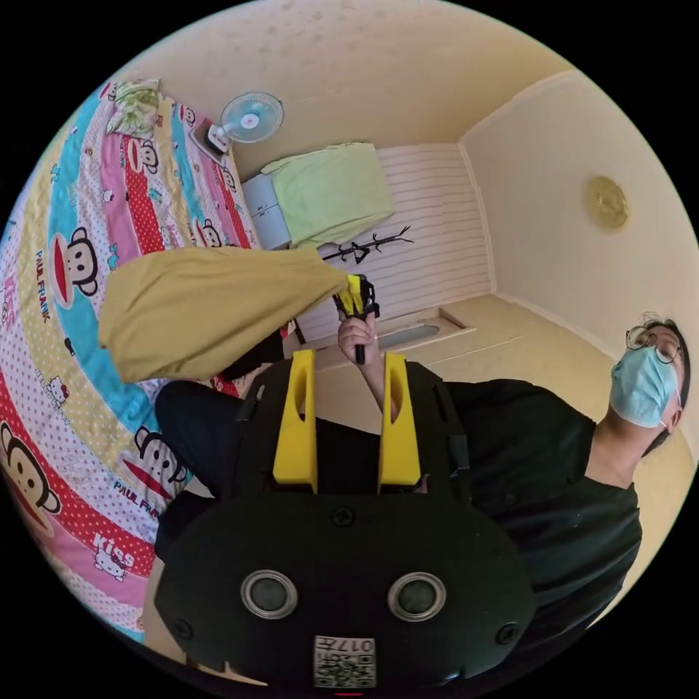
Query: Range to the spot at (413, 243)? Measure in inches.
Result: About 75.9 inches from the camera.
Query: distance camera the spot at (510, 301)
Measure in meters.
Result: I'd estimate 1.891 meters.
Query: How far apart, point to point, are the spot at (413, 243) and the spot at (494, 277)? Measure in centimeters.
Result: Looks like 115.3 centimeters.
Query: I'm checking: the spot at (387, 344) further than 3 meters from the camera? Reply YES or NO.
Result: NO
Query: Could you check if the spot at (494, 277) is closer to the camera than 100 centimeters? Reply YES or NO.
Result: NO
